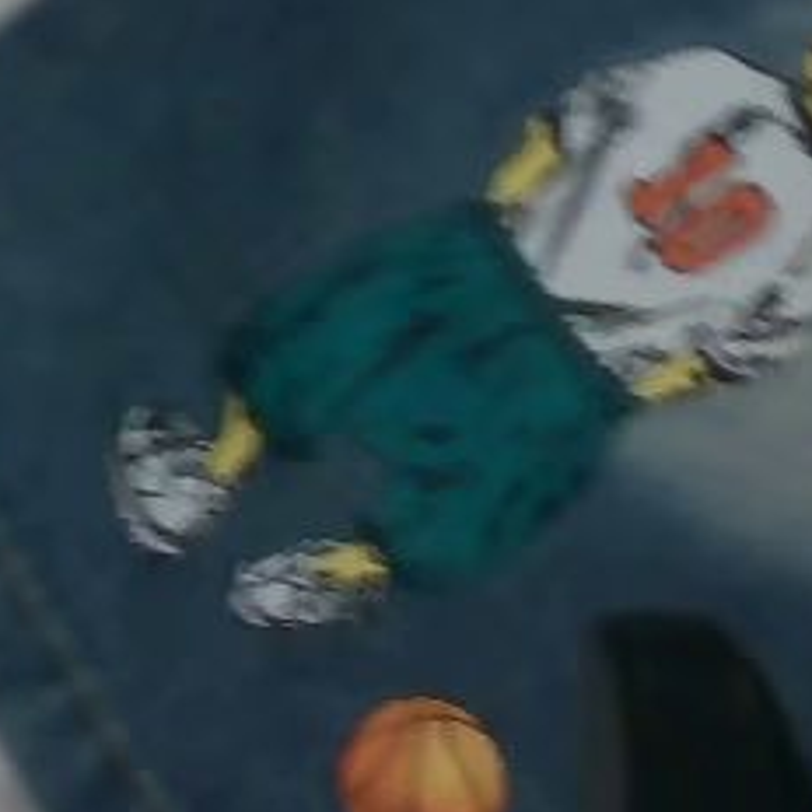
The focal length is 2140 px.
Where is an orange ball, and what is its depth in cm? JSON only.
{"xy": [421, 764], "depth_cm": 37.1}
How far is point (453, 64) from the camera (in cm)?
39.4
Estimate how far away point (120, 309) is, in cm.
38.3
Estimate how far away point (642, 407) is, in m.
0.387
